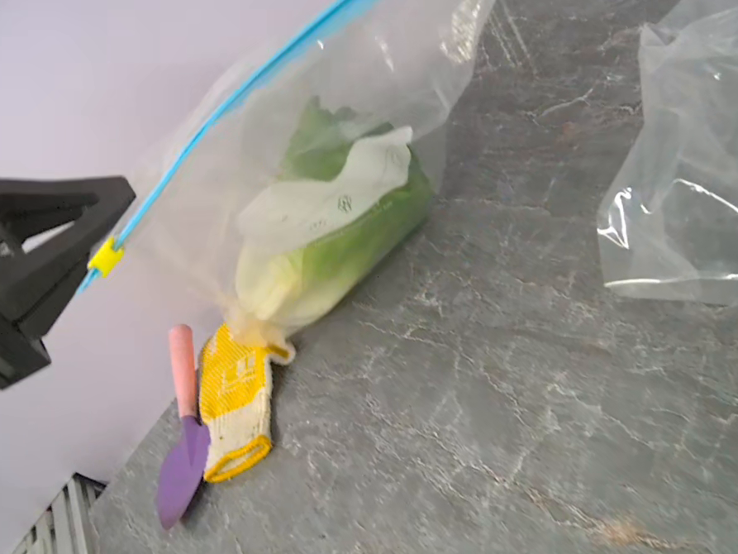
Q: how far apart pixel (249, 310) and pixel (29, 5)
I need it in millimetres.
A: 302
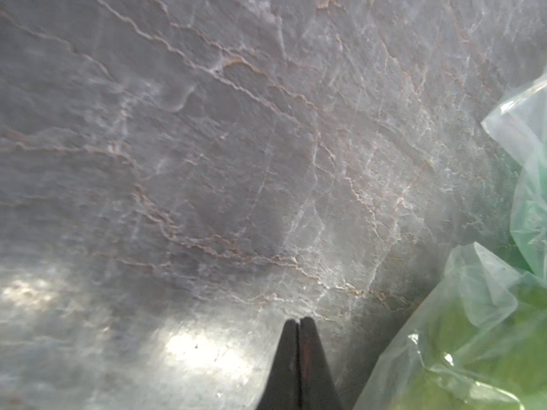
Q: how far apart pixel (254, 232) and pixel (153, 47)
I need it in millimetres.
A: 75
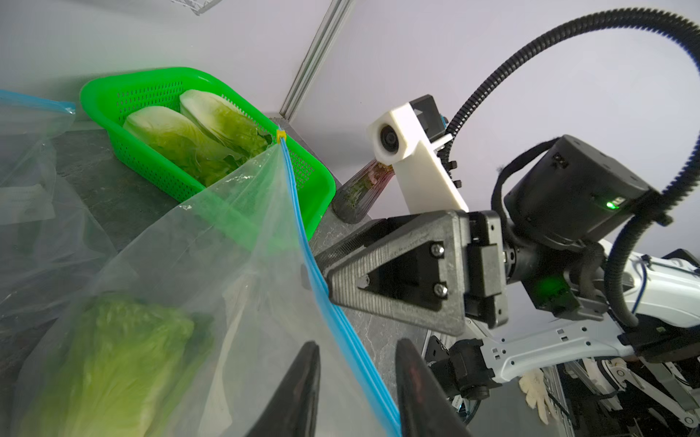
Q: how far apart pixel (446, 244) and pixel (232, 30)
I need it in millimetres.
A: 615
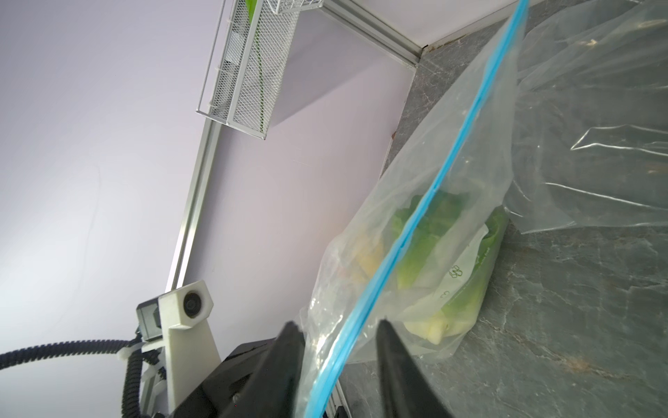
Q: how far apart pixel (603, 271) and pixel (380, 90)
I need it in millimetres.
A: 500
